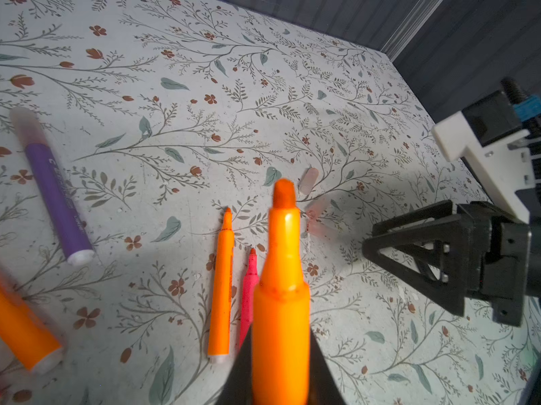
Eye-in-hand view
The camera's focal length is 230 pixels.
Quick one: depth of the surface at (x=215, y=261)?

The surface at (x=215, y=261) sits about 20.2 cm away.

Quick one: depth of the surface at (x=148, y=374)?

The surface at (x=148, y=374) sits about 15.8 cm away.

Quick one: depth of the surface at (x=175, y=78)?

The surface at (x=175, y=78) sits about 28.8 cm away.

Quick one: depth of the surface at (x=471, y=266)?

The surface at (x=471, y=266) sits about 15.1 cm away.

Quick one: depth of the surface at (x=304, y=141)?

The surface at (x=304, y=141) sits about 33.7 cm away.

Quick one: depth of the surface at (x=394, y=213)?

The surface at (x=394, y=213) sits about 34.8 cm away.

